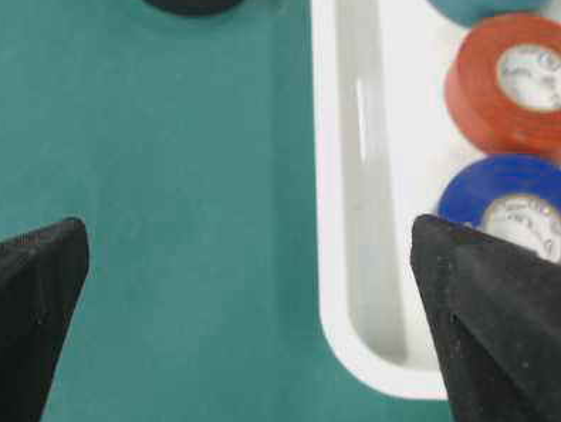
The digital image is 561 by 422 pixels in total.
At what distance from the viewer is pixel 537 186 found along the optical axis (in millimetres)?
384

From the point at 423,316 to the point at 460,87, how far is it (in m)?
0.103

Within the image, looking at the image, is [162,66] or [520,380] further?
[162,66]

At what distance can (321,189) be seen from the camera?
34.9 centimetres

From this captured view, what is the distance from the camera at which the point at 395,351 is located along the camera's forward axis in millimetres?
363

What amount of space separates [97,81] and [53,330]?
27.4 centimetres

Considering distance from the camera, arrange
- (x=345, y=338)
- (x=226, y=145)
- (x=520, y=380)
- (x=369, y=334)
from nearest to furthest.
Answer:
(x=520, y=380)
(x=345, y=338)
(x=369, y=334)
(x=226, y=145)

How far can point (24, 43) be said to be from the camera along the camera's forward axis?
1.332 feet

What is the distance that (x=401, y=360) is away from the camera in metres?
0.362

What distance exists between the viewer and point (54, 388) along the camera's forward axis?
33.7 cm

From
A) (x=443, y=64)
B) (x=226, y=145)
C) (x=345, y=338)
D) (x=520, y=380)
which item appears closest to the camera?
(x=520, y=380)

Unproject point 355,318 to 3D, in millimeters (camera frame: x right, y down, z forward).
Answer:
(28, 40, 344)

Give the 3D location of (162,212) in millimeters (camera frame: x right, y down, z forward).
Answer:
(-48, 1, 378)

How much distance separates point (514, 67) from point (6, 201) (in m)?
0.232

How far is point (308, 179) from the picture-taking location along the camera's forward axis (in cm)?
39.5

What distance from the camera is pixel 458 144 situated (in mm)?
413

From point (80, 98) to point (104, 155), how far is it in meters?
0.030

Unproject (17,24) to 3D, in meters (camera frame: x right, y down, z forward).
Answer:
(-0.117, -0.083, 0.410)

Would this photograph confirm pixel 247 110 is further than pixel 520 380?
Yes

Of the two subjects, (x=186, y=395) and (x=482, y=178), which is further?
(x=482, y=178)

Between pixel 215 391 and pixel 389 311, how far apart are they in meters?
0.078

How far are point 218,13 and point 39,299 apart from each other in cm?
31.2

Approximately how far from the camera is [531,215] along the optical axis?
0.382 m
